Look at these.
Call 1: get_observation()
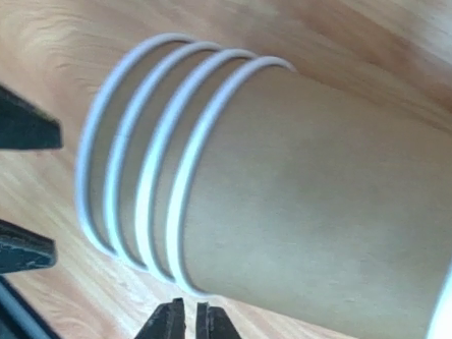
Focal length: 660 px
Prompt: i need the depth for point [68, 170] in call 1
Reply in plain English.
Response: 375 mm from the camera.

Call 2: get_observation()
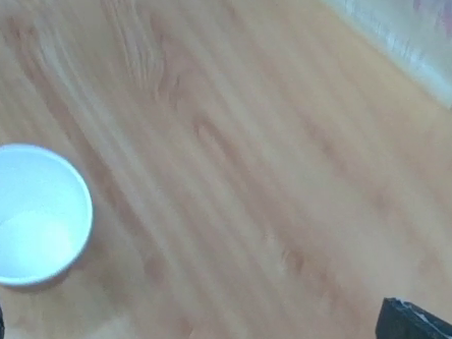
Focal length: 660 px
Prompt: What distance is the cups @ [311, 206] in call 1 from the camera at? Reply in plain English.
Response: It's roughly 187 mm from the lens.

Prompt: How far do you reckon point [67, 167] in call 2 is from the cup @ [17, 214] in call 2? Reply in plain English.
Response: Looks like 53 mm.

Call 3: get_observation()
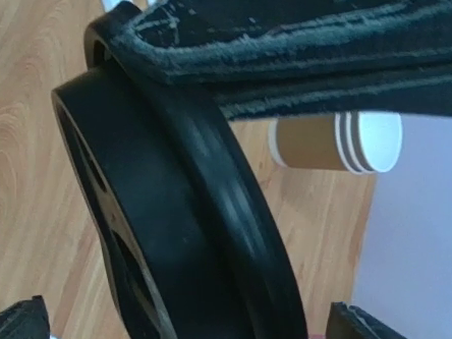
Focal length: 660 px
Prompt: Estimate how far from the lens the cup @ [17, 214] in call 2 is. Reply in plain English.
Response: I'd estimate 423 mm.

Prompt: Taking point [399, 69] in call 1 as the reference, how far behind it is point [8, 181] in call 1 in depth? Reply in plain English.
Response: by 178 mm

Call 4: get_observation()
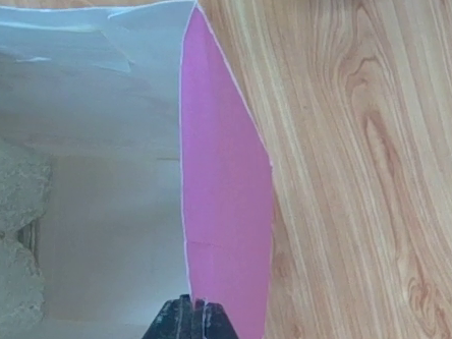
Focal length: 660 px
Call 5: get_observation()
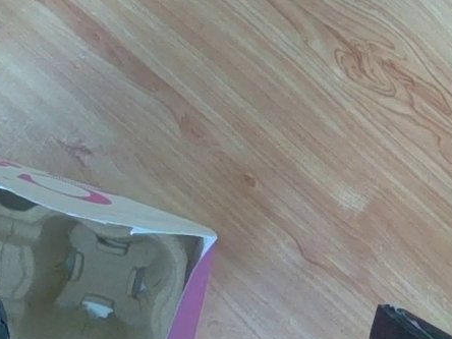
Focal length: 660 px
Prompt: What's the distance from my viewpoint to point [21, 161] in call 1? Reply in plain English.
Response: That's 403 mm.

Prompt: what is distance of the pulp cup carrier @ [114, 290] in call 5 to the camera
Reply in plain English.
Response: 402 mm.

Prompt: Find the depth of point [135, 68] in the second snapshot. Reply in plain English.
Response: The camera is 543 mm from point [135, 68] in the second snapshot.

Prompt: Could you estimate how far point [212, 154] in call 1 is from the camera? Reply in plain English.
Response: Close to 196 mm.

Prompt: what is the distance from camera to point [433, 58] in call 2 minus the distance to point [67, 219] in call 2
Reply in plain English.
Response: Point [433, 58] in call 2 is 148 mm farther back.

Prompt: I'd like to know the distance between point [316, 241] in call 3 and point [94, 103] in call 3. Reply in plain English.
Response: roughly 699 mm

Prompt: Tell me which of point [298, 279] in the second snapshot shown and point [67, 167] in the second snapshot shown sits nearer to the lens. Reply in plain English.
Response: Point [67, 167] in the second snapshot shown, I think.

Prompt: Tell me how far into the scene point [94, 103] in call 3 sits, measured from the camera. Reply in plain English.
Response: It's roughly 118 mm from the lens.

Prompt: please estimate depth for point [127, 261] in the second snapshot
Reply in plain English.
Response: Looks like 479 mm.

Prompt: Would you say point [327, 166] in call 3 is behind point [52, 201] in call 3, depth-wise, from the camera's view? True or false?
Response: True.

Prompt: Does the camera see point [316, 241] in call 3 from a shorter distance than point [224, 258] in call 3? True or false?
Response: False.

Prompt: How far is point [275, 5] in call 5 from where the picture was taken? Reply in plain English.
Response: I'd estimate 433 mm.

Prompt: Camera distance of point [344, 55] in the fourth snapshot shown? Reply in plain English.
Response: Maybe 509 mm.

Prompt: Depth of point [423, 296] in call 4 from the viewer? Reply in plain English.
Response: About 498 mm.

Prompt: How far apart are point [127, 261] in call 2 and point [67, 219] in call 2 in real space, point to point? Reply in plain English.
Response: 69 mm or so.

